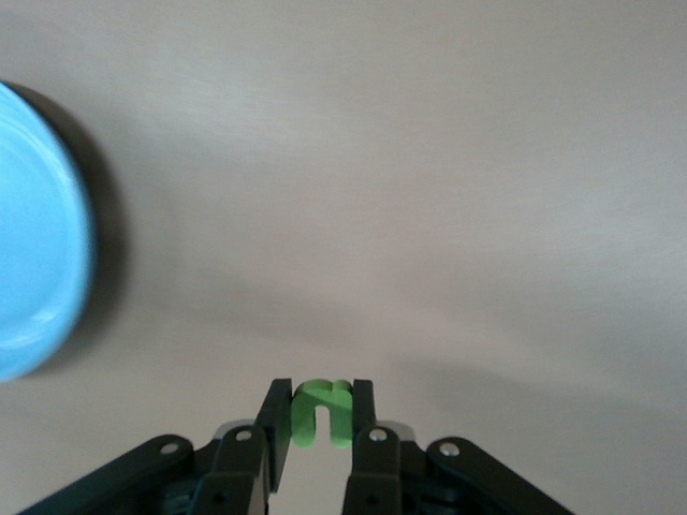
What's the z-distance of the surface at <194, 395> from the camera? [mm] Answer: 271 millimetres.
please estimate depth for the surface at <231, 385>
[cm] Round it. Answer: 27 centimetres.
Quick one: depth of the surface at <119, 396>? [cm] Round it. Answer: 28 centimetres.
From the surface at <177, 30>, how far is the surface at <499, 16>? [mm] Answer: 179 millimetres.
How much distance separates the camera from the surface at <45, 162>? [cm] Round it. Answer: 25 centimetres.
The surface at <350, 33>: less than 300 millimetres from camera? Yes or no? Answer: Yes.
